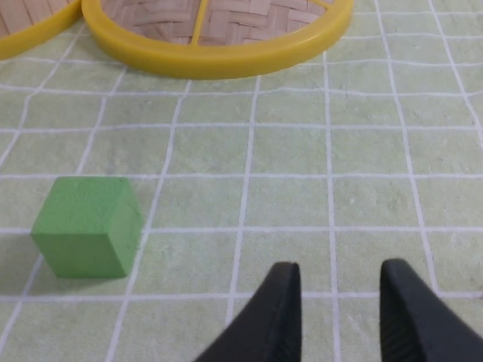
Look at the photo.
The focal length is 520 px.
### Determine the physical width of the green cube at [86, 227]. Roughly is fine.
~5 centimeters.

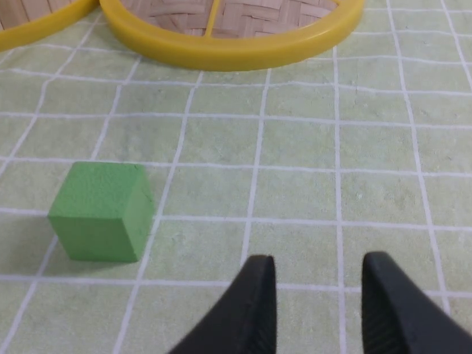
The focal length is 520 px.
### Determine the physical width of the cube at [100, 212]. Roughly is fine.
~5 centimeters.

